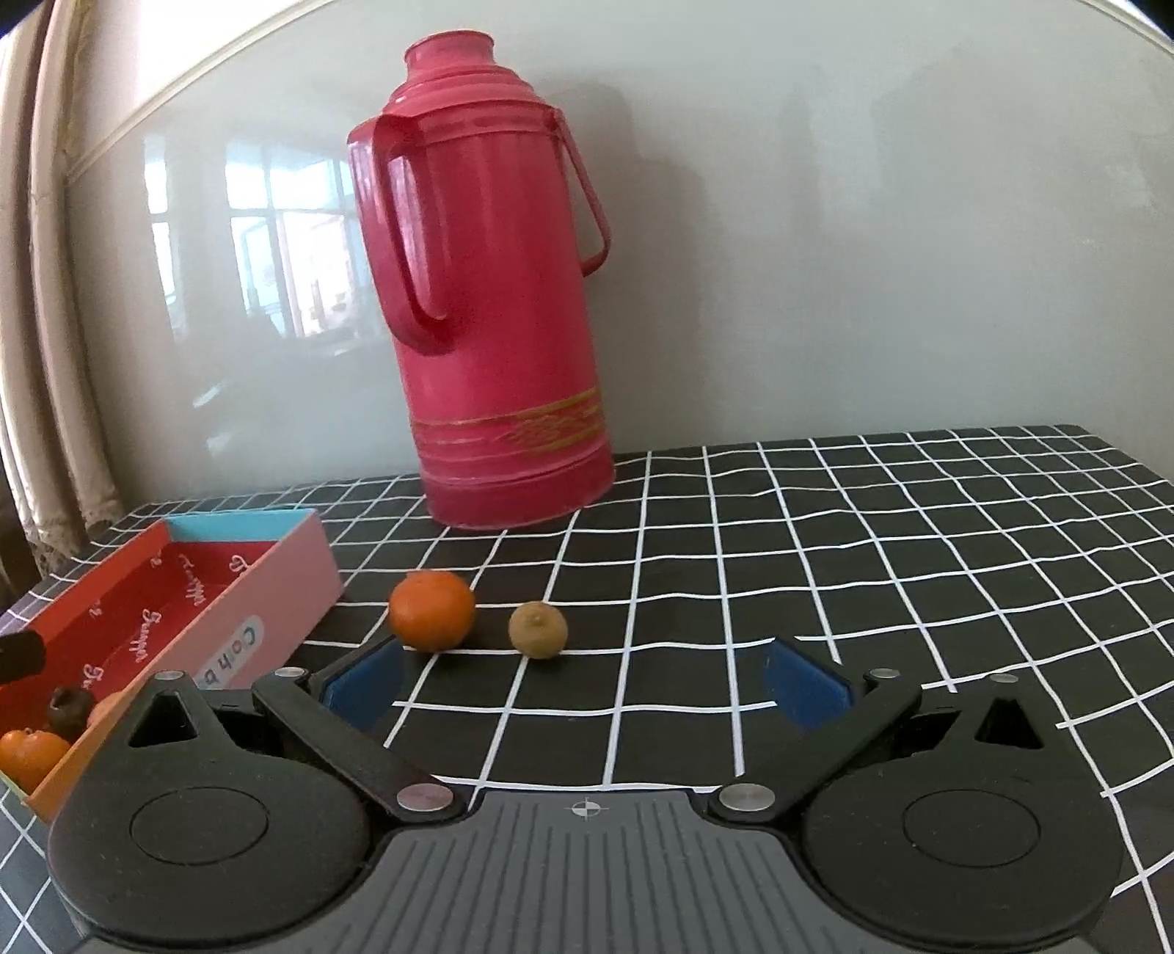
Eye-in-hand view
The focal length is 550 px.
Input: How much jaw opening does the yellowish fruit seen at 536,624 require (m)? Round it. Tell me briefly.
Output: Somewhere near 0.03 m.
Input: How far from the camera would you say the orange seen at 430,607 is (m)? Round it. Tell me briefly.
Output: Estimated at 0.25 m.
Input: If I'm looking through this camera, how far away is the box (m)? Round it. Answer in a sentence.
Output: It's 0.21 m away.
